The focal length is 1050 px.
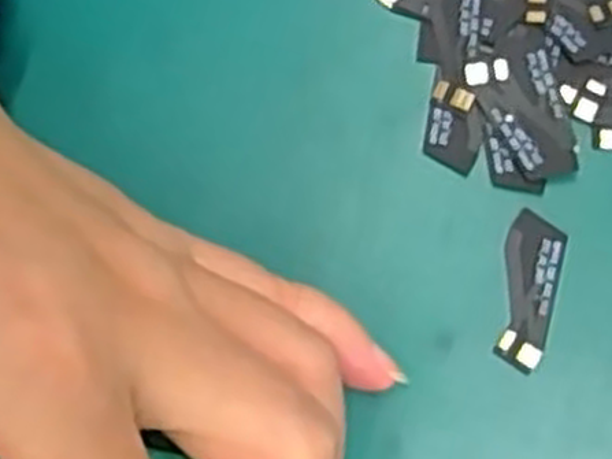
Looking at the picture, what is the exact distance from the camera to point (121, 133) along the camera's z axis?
0.267 meters

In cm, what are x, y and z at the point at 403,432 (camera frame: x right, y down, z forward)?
(2.3, 4.8, 25.3)

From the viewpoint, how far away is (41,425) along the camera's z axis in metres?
0.192

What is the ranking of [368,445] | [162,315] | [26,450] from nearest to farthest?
[26,450]
[162,315]
[368,445]

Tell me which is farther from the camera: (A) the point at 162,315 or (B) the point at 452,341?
(B) the point at 452,341

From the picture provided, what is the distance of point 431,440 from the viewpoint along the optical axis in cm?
25.4

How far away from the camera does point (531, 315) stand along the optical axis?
9.98 inches

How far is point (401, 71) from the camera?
0.874 ft

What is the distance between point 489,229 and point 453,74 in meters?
0.040

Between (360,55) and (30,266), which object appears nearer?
(30,266)

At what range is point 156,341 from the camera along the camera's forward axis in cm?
20.8

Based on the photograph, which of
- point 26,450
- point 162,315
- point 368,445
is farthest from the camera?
point 368,445

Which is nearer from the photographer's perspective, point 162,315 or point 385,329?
point 162,315

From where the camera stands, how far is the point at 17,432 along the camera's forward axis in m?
0.192

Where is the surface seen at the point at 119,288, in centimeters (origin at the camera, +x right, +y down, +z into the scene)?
(-3.6, 1.1, 21.1)

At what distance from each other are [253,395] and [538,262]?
86 millimetres

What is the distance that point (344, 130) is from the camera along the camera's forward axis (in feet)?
0.868

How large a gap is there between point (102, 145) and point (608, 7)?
133 mm

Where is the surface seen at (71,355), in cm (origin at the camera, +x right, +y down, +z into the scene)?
(-4.2, 2.2, 19.5)

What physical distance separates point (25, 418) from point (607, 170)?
0.148 meters

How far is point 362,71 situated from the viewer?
268 millimetres

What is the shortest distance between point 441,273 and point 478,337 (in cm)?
1.8

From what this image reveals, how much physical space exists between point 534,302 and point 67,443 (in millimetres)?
117
